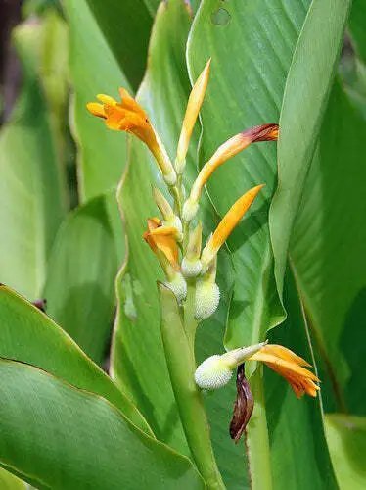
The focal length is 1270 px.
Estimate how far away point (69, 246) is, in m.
0.920
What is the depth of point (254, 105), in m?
0.748
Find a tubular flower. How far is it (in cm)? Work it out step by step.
Location: (267, 356)
Opposite edges: (199, 366), (317, 377)
Size in pixels = √((317 - 199)² + (377 - 366)²) = 119 px
Real size ≈ 5.8 cm
Depth = focal length × real size / size in pixels = 1270 × 5.8 / 119 = 61.9 cm
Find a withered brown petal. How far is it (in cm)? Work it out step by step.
Location: (241, 406)
Opposite edges: (237, 442), (243, 363)
Size in pixels = √((243 - 237)² + (442 - 363)²) = 79 px
Real size ≈ 3.8 cm
Depth = focal length × real size / size in pixels = 1270 × 3.8 / 79 = 61.1 cm
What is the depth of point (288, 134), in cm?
63.9
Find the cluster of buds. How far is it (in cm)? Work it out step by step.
Location: (187, 227)
Opposite edges: (122, 89), (246, 416)
Size in pixels = √((246 - 122)² + (416 - 89)²) = 350 px
Real size ≈ 17.0 cm
Depth = focal length × real size / size in pixels = 1270 × 17.0 / 350 = 61.7 cm
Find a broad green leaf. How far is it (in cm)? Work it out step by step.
Location: (84, 275)
Opposite edges: (82, 348), (88, 201)
Size in pixels = √((88 - 82)² + (348 - 201)²) = 147 px
Real size ≈ 10.6 cm
Depth = focal length × real size / size in pixels = 1270 × 10.6 / 147 = 91.6 cm
